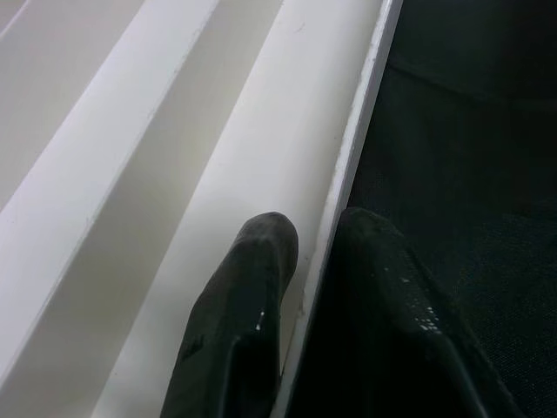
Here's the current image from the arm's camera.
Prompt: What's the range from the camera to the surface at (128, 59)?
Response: 200 mm.

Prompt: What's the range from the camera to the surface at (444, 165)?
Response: 126 mm.

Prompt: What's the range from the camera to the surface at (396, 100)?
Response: 144 mm.

